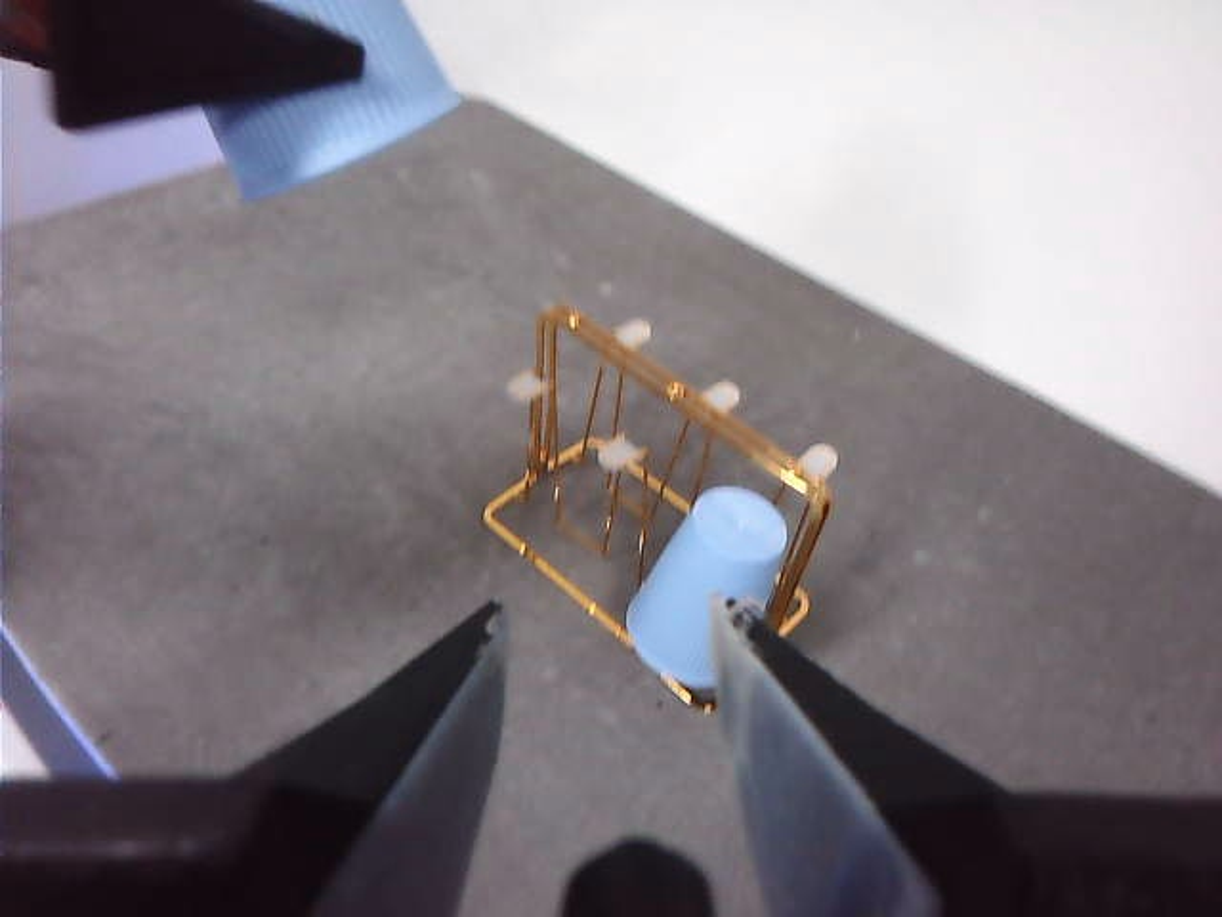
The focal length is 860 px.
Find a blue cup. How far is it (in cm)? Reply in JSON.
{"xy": [728, 549], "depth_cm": 46.5}
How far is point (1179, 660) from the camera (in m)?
0.64
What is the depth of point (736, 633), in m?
0.12
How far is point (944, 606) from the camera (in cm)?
64.2
